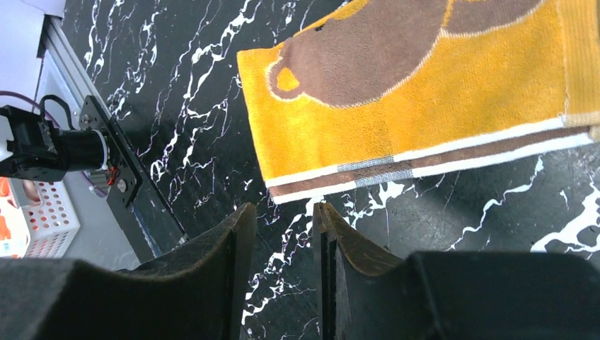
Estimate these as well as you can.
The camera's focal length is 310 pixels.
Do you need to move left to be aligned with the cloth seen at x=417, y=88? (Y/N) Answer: N
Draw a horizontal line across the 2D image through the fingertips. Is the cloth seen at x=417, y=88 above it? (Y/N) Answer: Y.
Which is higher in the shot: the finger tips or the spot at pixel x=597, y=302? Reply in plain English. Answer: In the shot, the finger tips appear higher than the spot at pixel x=597, y=302.
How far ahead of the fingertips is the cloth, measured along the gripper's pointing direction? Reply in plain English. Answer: Roughly 9.3 centimetres ahead of the tips.
